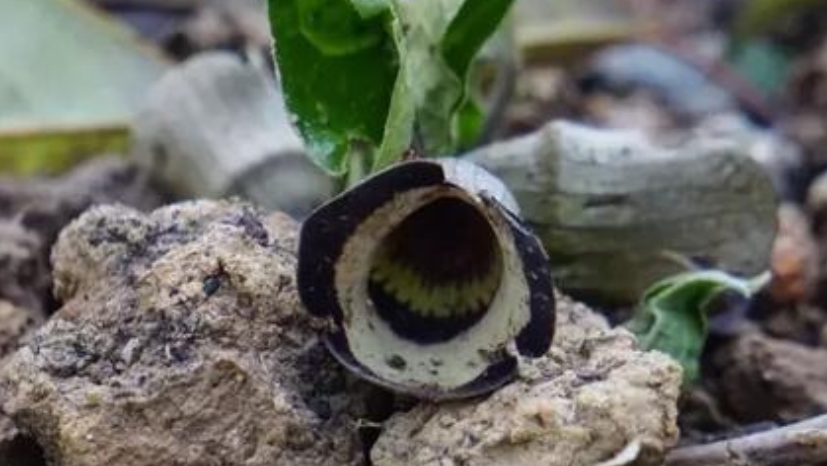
- gripper aperture needed for the cup-shaped flower at (429, 279)?
- 2.4 cm.
- What width must the gripper clear to close on the green leaf in background at (685, 314)?
- 0.7 cm.
- What's the depth to the cup-shaped flower at (429, 279)?
- 24.5 cm.
- Checking: how far is the soil debris at (188, 388) from my camera right now?
- 23.8 cm.
- Find the distance between the green leaf in background at (685, 314) and the camera.
- 26.5 cm.
